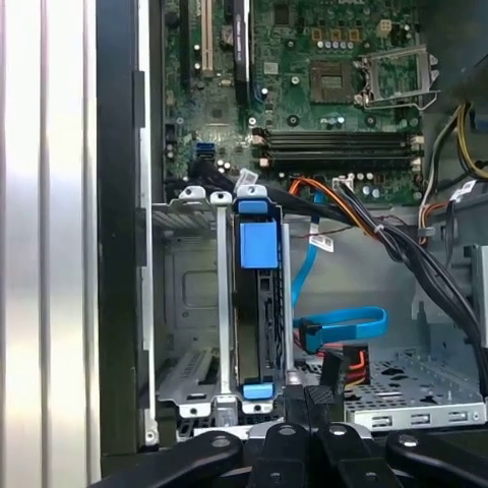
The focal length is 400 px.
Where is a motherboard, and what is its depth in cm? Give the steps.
Pixel: (285, 88)
Opposite edges: (165, 101), (428, 102)
Size in the image = √((428 - 165)² + (102 - 101)²) = 263 px
True size ≈ 24.4 cm
Depth = focal length · true size / size in the image = 400 · 24.4 / 263 = 37.1 cm
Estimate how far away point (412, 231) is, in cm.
38.7
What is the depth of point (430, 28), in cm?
38.1
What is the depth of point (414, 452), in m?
0.106
